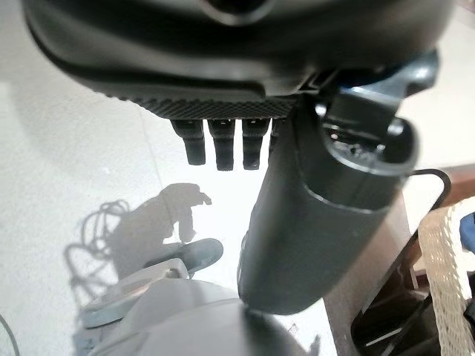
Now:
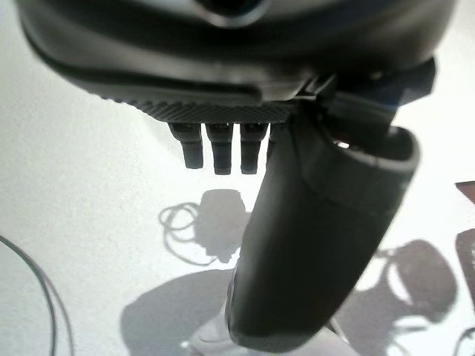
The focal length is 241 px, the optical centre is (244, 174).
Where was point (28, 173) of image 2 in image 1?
out of view
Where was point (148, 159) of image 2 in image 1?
[26, 166]
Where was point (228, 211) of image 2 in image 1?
[119, 211]
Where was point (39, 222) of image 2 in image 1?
out of view
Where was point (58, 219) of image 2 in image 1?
out of view
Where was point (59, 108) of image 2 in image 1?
out of view
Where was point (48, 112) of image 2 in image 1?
out of view
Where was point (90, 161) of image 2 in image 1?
out of view
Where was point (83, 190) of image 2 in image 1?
out of view
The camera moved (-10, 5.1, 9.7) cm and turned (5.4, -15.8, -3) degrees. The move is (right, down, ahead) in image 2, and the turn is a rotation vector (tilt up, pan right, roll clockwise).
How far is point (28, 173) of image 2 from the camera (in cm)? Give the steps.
Match in image 1: out of view, so can't triangulate
Depth ≈ 54.6 cm
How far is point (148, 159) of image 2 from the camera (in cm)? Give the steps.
Match in image 1: (26, 166)
Lens distortion: small
Corrected for the turn = (26, 166) rotated by (-5.4, 15.8, 3) degrees = (125, 180)
Disparity in x = 125 − 148 = -23 px
Pixels from centre = 125 − 244 = -119 px
Depth = (focal length × move right − pixels from centre × move ahead) / disparity = (241 × (-10) − (-119) × 9.7) / (-23) = (-2410 − (-1154.3)) / (-23) = -1255.7 / (-23) = 54.6 cm
